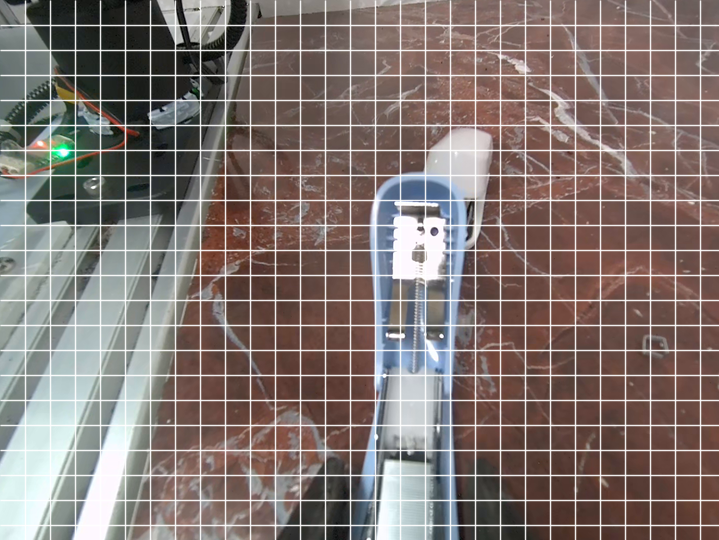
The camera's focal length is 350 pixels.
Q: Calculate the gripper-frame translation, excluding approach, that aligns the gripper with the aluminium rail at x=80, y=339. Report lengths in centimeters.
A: 12 to the left; 1 up
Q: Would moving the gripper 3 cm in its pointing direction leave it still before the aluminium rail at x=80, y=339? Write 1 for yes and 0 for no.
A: 1
